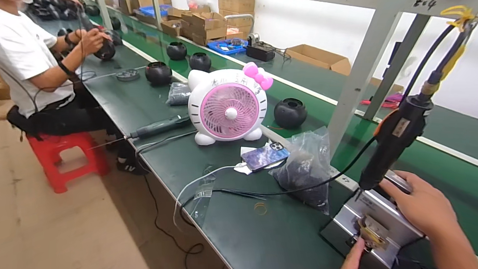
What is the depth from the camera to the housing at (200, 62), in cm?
120.9
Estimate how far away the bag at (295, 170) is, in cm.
57.6
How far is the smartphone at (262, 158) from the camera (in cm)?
68.7
